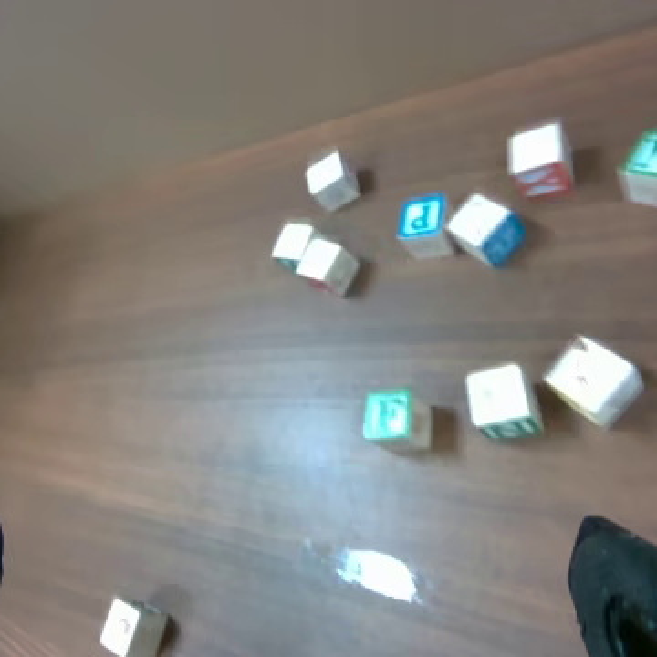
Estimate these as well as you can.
distance camera to the small pale cube at pixel [500, 395] ... 312 millimeters
the small pale cube at pixel [500, 395] grip opening ... 33 millimeters
